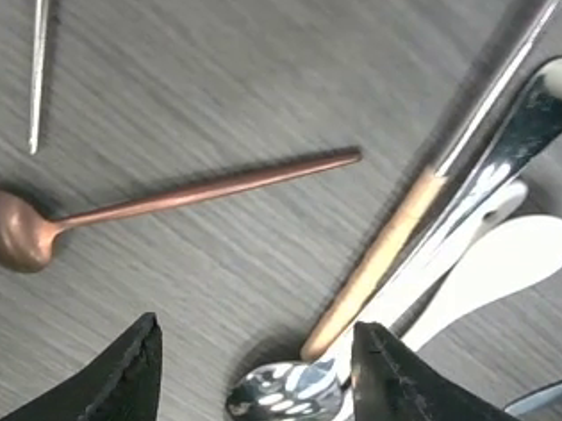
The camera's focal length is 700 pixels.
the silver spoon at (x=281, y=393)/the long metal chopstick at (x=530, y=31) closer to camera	the long metal chopstick
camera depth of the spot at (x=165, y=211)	21.3 cm
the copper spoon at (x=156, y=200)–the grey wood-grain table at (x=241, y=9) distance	5.9 cm
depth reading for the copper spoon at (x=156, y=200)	20.5 cm
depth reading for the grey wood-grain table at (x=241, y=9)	18.4 cm
